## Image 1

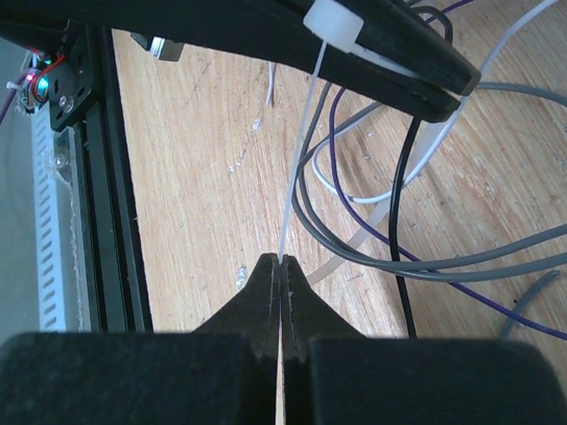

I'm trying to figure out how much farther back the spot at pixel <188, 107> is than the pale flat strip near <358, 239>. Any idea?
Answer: 9.0cm.
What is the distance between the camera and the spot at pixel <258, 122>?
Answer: 23.5cm.
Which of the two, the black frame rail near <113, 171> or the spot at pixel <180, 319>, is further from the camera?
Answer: The black frame rail near <113, 171>.
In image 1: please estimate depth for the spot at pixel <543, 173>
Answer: 14.6cm.
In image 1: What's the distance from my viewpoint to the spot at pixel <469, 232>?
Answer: 15.8cm.
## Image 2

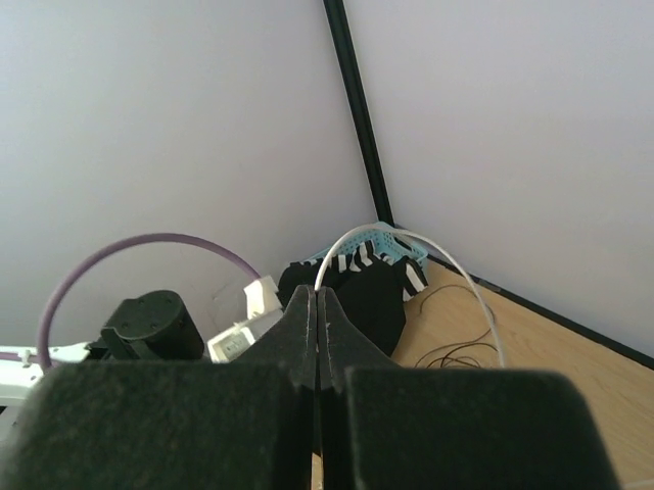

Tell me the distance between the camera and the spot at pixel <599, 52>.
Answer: 48.9cm.
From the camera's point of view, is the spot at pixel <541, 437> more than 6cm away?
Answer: No.
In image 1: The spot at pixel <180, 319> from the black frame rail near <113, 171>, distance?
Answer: 13.7cm.
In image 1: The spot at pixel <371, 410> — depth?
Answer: 3.0cm.
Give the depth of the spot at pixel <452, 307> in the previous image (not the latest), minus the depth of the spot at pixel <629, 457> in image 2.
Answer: -39.7cm.
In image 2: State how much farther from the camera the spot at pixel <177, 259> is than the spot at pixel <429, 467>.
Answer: 82.8cm.
